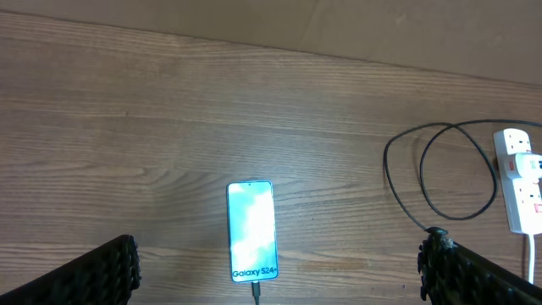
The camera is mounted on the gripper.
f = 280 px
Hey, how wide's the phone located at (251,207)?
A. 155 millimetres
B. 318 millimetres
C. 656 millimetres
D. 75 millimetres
D. 75 millimetres

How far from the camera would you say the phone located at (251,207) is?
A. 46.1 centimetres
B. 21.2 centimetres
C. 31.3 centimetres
A. 46.1 centimetres

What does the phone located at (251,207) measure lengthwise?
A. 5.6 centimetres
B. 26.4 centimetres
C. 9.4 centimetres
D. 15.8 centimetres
D. 15.8 centimetres

